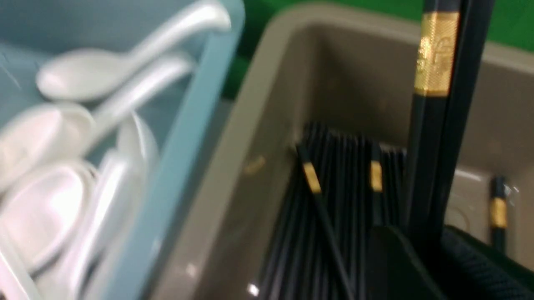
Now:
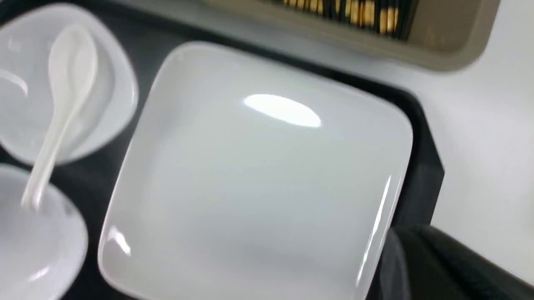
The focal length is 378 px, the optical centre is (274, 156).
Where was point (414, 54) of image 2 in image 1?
out of view
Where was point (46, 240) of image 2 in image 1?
out of view
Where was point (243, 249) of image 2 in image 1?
out of view
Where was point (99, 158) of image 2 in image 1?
out of view
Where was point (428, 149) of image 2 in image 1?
out of view
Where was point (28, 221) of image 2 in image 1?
out of view
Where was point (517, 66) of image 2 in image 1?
out of view
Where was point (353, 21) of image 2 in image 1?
out of view
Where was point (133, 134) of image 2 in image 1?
out of view
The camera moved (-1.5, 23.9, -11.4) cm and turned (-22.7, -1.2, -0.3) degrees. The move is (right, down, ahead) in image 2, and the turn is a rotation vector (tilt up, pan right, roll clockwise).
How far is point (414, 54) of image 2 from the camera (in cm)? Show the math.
Same point in image 1: out of view, so can't triangulate
Depth ≈ 27.7 cm
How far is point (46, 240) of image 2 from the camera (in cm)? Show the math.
Same point in image 1: out of view, so can't triangulate
Depth ≈ 33.7 cm
